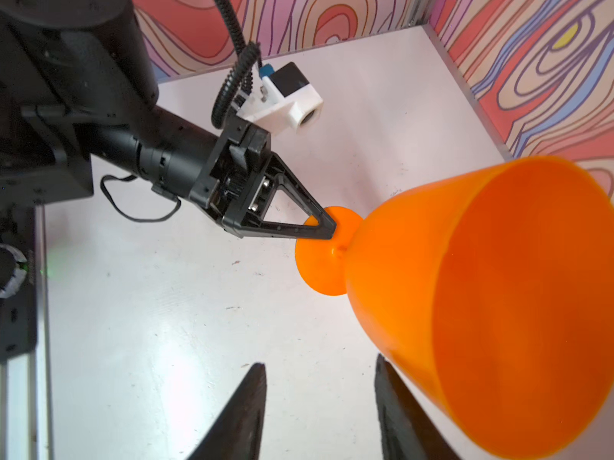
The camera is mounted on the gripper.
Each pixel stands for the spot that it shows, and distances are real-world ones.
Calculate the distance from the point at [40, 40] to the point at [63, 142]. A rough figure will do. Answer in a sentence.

The direct distance between the point at [40, 40] and the point at [63, 142] works out to 7 centimeters.

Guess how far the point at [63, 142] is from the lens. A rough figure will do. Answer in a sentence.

Seen from the camera, the point at [63, 142] lies at a depth of 17 centimeters.

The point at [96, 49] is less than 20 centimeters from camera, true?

yes

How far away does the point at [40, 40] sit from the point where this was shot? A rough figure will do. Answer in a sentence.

The distance between the lens and the point at [40, 40] is 12 centimeters.

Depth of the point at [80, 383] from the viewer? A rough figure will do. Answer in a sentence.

The camera sees the point at [80, 383] at a depth of 31 centimeters.

